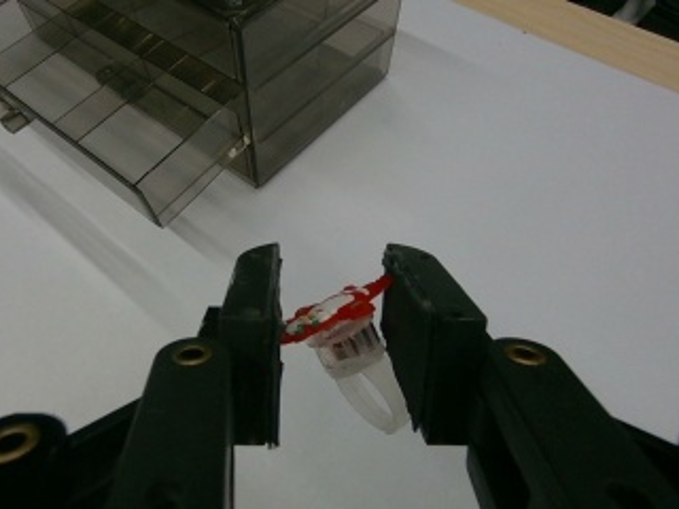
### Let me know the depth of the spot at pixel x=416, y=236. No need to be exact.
I'd estimate 26 centimetres.

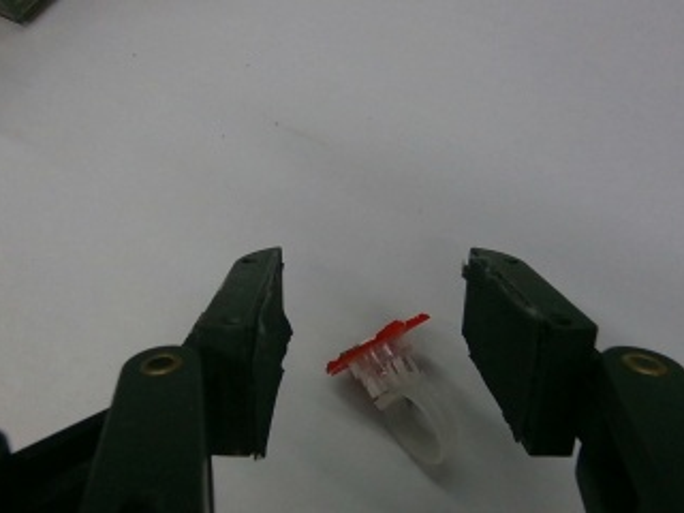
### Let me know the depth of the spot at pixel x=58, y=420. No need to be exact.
I'd estimate 13 centimetres.

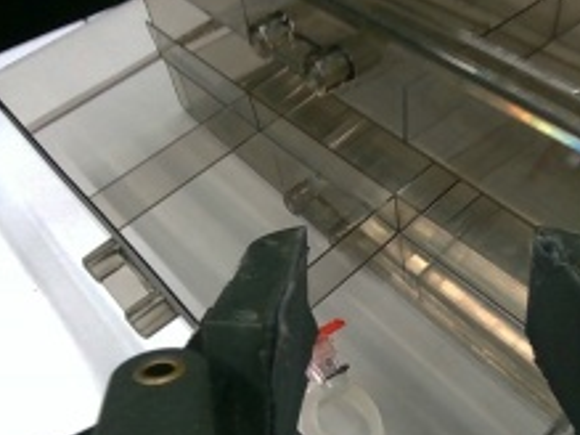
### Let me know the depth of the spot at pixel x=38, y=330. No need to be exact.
I'd estimate 22 centimetres.

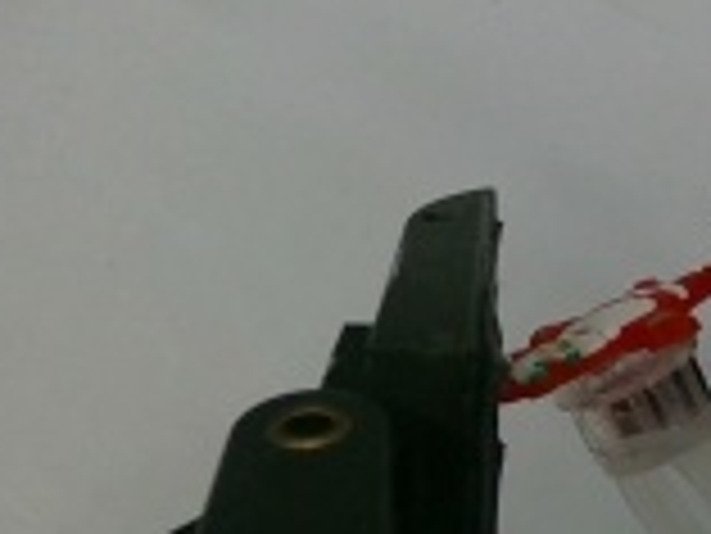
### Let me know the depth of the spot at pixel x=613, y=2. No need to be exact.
I'd estimate 20 centimetres.

